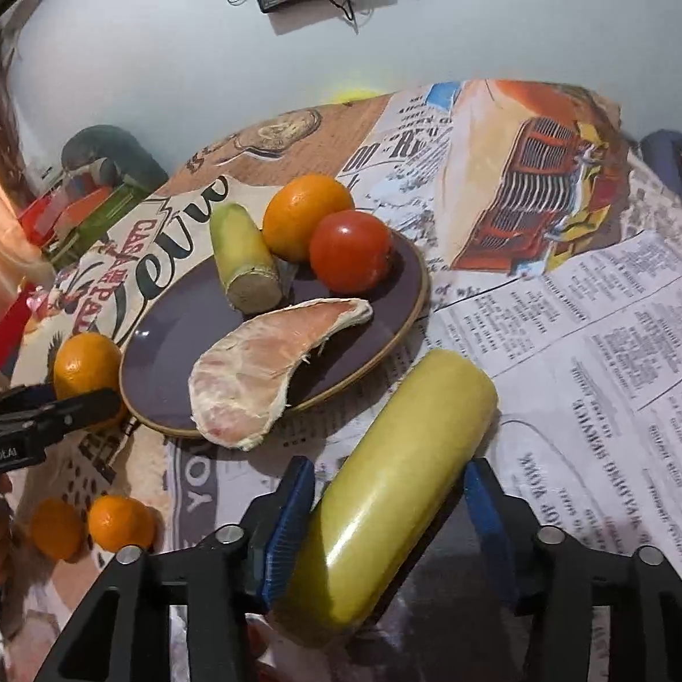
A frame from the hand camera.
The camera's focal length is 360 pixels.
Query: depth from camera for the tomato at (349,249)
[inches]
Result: Its depth is about 6.7 inches.
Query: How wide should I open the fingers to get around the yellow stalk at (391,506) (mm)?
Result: Approximately 34 millimeters.
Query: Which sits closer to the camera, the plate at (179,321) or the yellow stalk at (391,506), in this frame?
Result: The yellow stalk is in front.
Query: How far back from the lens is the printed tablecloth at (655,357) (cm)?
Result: Roughly 12.8 centimeters.
